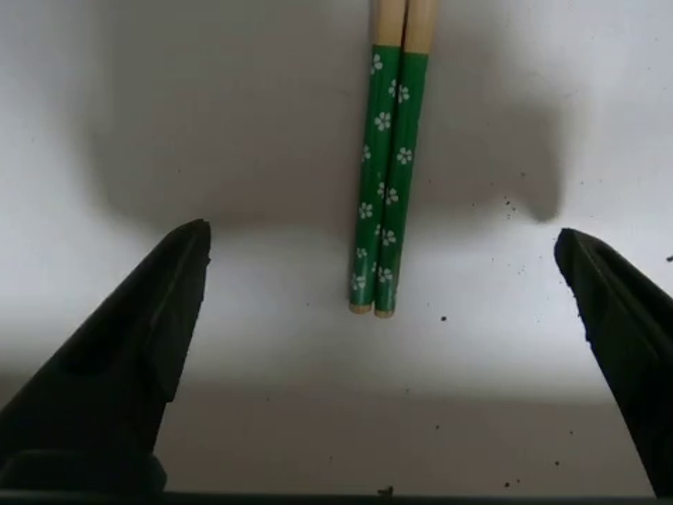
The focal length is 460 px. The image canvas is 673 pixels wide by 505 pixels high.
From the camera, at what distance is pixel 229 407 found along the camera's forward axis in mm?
165

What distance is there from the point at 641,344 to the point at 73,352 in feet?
0.345

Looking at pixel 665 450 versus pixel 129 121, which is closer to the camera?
pixel 665 450

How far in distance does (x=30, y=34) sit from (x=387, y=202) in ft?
0.327

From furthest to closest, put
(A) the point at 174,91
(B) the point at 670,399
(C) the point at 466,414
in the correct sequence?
1. (C) the point at 466,414
2. (A) the point at 174,91
3. (B) the point at 670,399

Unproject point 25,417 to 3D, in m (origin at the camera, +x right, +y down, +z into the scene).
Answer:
(-0.045, 0.024, 0.068)

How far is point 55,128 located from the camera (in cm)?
12.4

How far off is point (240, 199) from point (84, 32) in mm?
55

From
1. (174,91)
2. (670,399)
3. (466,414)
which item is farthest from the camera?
(466,414)

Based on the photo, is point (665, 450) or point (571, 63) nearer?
point (665, 450)

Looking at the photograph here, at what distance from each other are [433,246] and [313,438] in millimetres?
87

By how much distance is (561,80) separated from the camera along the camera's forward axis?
0.122 metres

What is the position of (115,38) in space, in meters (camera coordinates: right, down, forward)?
(-0.055, -0.053, 0.116)

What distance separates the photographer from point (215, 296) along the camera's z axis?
0.147m

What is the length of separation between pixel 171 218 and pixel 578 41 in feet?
0.395

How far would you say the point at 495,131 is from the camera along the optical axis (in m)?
0.128

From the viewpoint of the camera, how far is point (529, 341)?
15.7 cm

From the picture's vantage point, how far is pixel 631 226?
0.141 meters

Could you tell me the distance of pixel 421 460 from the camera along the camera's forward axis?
179 mm

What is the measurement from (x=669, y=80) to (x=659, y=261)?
5.7cm

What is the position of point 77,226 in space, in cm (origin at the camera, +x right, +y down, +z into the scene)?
(-7.5, -0.8, 13.5)

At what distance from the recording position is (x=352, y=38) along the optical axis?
0.386ft

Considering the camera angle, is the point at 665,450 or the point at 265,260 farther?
the point at 265,260
